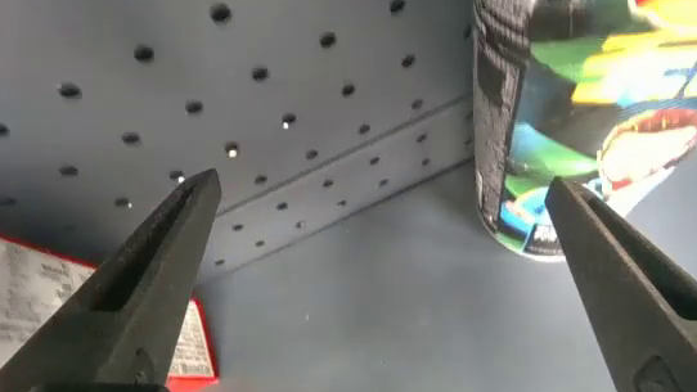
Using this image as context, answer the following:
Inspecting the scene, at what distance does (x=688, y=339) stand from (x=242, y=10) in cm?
12.7

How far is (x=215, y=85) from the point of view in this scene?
5.36 inches

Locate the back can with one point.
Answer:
(581, 117)

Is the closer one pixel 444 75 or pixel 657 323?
pixel 657 323

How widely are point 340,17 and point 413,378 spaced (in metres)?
0.15

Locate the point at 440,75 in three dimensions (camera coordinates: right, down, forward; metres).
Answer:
(0.037, -0.048, 0.170)

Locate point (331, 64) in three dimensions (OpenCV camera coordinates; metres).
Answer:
(-0.006, -0.045, 0.146)

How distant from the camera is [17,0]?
0.322 feet

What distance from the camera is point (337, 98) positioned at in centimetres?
16.0

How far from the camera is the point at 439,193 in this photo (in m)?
0.23

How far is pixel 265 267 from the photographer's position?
230mm

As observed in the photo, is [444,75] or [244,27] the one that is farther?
[444,75]

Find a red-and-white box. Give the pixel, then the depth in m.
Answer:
(13, 300), 0.126 m

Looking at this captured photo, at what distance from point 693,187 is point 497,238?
98 millimetres

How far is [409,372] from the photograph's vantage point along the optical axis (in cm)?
19.0

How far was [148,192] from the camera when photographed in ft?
0.54

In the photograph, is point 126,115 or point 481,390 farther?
point 481,390

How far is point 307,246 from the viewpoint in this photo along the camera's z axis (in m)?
0.23

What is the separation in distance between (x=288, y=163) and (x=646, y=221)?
0.17 m
